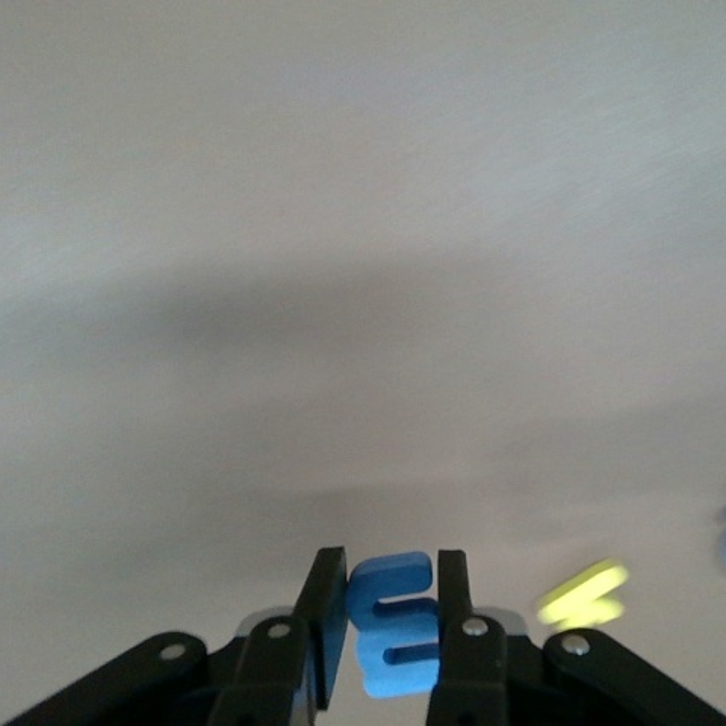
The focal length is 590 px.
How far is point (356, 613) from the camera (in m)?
0.146
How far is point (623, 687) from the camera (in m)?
0.096
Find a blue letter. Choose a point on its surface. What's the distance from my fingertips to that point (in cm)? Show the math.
Where the fingertips would meet: at (391, 578), depth: about 16.4 cm
Blue letter: at (392, 620), depth: about 14.6 cm
Ahead = object depth - fingertip depth = 14.6 - 16.4 = -1.8 cm
Right of the fingertips: about 0.1 cm
Down from the fingertips: about 0.4 cm
Distance = sqrt(ahead^2 + right^2 + down^2) = sqrt((-1.8)^2 + 0.1^2 + 0.4^2) = 1.8 cm
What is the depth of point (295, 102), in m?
0.200
